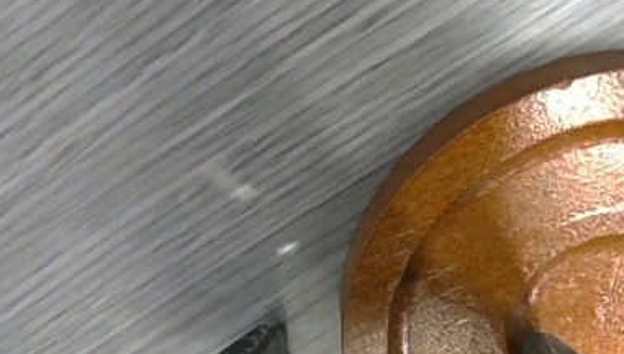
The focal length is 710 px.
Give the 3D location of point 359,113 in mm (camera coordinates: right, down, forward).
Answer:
(9, -11, 131)

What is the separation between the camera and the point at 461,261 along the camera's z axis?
0.440 feet

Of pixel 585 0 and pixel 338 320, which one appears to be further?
pixel 338 320

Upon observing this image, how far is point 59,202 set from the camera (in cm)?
14.0

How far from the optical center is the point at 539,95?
0.121m

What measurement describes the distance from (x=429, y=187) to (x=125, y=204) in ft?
0.188

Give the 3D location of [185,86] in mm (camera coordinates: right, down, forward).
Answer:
(-21, -15, 130)

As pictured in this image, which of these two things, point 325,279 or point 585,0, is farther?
point 325,279

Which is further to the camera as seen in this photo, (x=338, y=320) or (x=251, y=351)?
(x=338, y=320)

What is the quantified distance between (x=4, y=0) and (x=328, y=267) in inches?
2.84

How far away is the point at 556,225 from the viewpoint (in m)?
0.129

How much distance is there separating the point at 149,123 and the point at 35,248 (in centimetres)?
3.5

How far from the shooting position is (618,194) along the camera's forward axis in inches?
4.96

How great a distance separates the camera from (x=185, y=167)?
0.136 meters

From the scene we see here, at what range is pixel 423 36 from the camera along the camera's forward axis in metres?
0.125

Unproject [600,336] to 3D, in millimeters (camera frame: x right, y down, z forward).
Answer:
(60, 33, 139)

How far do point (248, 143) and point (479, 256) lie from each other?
0.159 feet

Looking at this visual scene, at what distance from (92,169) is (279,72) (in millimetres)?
39

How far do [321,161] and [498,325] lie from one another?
49 mm

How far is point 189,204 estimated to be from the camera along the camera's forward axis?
13.9 centimetres

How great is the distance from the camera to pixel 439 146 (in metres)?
0.126
